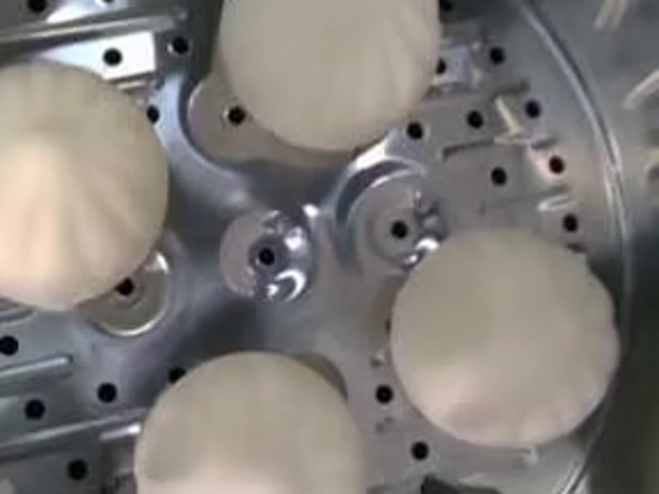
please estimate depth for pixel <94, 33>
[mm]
Maybe 265 millimeters.
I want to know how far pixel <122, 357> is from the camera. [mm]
Estimated at 250 millimeters.
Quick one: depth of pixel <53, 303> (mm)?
Somewhere near 227 millimeters.
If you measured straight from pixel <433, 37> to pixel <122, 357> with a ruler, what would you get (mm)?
Somewhere around 147 millimeters.
